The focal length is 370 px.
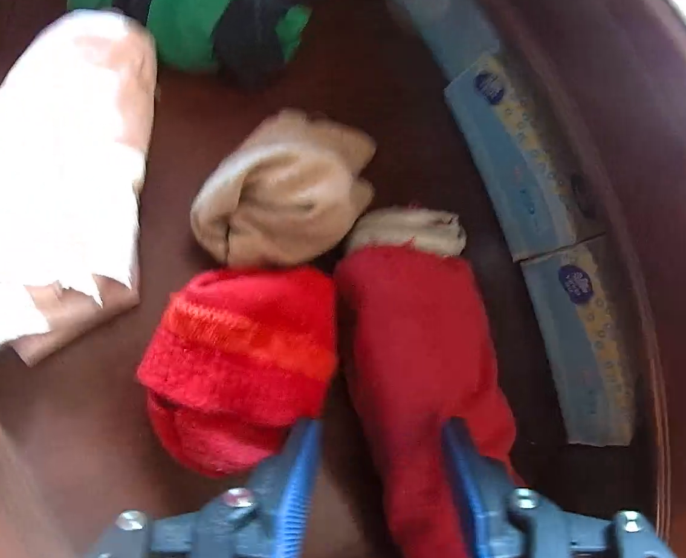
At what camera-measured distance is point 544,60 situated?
5.96 inches

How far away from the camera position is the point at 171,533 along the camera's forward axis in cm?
5.9

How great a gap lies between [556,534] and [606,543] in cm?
1.6

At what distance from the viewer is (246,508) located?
0.065 meters

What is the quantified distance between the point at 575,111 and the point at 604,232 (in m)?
0.063

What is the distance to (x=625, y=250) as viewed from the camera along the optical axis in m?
0.141

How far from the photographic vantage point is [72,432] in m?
0.108

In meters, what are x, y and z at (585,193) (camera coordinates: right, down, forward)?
(0.119, -0.048, 0.156)

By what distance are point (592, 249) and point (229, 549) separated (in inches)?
7.69

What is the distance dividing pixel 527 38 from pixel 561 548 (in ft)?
0.728

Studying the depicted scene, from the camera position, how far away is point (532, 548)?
47 millimetres

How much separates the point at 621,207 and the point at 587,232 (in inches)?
1.00

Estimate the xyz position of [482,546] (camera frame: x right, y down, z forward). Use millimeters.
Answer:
(25, 50, 53)

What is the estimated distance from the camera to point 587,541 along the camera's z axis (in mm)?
49

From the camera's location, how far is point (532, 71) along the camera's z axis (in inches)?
6.33

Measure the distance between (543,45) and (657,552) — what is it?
0.215 m

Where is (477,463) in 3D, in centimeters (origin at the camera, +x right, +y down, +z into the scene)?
(3.3, 4.6, 8.0)

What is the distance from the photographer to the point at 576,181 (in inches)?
6.26
